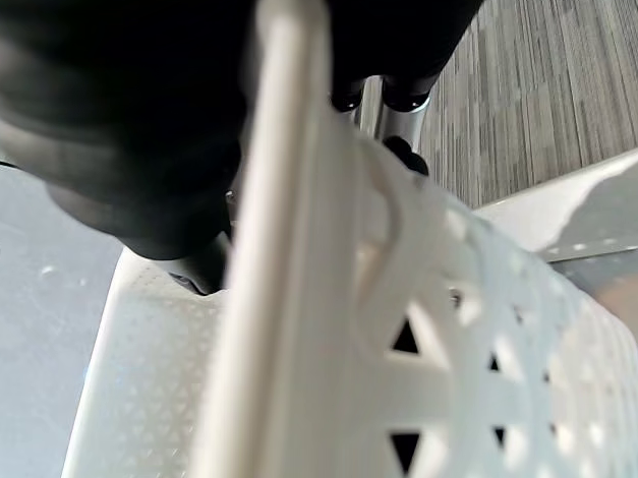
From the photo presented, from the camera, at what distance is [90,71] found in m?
0.043

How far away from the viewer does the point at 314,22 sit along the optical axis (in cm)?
6.9

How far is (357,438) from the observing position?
0.059 metres

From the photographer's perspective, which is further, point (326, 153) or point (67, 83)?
point (326, 153)

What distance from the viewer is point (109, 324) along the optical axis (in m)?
0.179

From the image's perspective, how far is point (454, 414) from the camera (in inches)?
3.14

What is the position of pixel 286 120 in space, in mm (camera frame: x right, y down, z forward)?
(-6, -22, 62)

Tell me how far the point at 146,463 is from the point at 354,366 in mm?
178

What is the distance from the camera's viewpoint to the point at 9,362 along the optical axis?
1.318ft

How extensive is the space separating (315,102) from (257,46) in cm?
1.5

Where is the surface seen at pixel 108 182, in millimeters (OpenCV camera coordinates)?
(-37, -10, 56)

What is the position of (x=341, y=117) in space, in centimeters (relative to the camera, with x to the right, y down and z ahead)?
(0.5, -2.9, 7.8)

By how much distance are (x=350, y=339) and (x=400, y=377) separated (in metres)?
0.018

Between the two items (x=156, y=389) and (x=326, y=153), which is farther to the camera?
(x=156, y=389)

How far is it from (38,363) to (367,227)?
0.557m

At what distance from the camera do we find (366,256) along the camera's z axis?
7.3 centimetres

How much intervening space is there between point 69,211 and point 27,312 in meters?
0.521

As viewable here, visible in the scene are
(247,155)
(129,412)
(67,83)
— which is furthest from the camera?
(129,412)

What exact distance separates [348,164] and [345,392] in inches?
1.81

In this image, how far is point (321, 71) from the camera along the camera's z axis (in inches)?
2.84

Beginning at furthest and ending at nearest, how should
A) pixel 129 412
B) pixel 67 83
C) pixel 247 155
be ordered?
pixel 129 412, pixel 247 155, pixel 67 83

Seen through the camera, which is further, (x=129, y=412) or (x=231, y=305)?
(x=129, y=412)

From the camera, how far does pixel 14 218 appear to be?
0.435m
